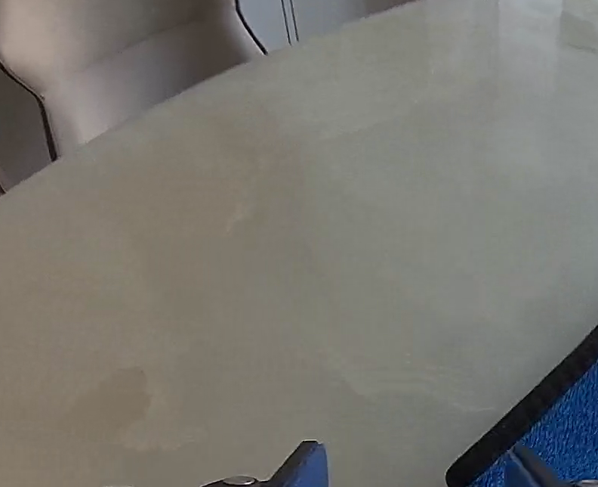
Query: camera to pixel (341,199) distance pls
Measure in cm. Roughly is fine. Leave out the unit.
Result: 29
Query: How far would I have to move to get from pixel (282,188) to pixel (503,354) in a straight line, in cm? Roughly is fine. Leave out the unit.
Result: 15
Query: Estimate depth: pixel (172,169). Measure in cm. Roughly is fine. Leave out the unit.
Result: 34
